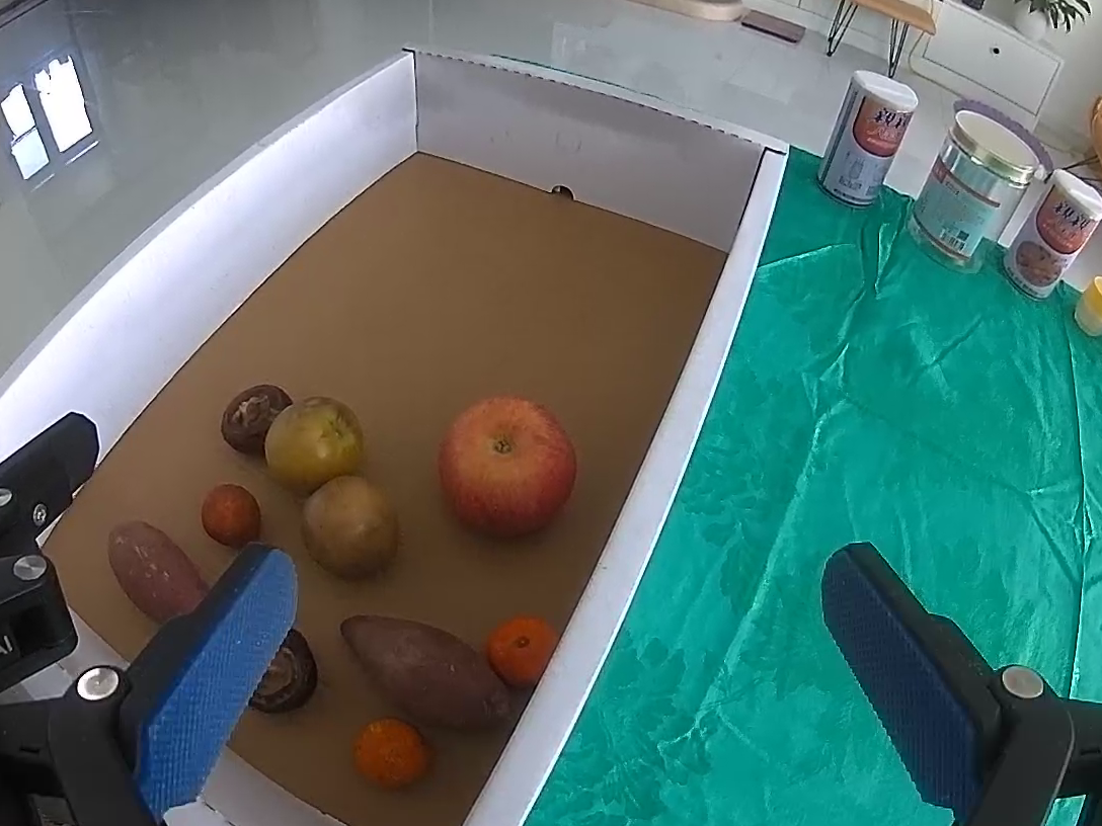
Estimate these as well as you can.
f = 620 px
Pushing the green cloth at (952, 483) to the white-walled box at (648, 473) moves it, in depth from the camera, closer
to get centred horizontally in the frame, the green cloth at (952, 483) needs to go left.
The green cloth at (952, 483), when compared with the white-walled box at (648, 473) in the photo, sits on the right.
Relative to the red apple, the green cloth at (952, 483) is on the right in the image.
